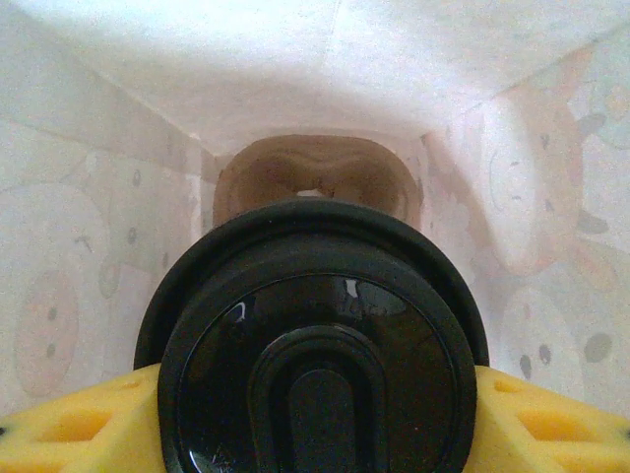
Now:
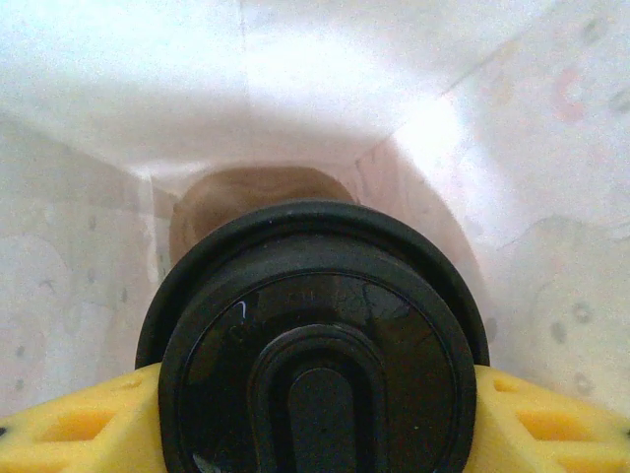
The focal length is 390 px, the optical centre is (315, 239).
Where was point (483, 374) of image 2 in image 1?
on the gripper
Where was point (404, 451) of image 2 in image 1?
moved
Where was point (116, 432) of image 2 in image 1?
on the gripper
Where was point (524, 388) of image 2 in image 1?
on the gripper
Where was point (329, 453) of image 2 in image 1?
moved
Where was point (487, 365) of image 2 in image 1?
on the gripper
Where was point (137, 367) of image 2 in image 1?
on the gripper
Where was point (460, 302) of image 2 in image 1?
on the gripper
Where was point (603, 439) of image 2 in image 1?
on the gripper
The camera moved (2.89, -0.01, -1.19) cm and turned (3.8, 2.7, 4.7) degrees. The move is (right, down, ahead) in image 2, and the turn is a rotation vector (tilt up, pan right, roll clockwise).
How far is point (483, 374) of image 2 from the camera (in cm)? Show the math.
In image 1: it moves with the camera, so can't triangulate
Depth ≈ 8.5 cm
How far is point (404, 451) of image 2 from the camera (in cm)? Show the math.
In image 1: it moved, so can't triangulate
Depth ≈ 7.8 cm
